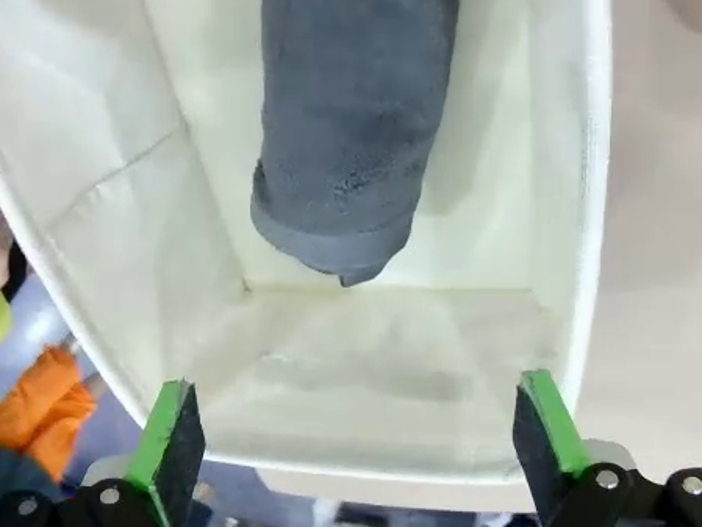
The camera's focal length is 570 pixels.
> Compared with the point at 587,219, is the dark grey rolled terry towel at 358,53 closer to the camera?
nope
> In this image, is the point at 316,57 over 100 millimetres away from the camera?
yep
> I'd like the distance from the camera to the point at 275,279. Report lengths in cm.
38.5 centimetres
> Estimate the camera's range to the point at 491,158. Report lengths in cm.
29.5 centimetres
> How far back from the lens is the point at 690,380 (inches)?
14.9 inches
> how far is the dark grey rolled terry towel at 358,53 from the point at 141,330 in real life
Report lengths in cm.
18.0 centimetres
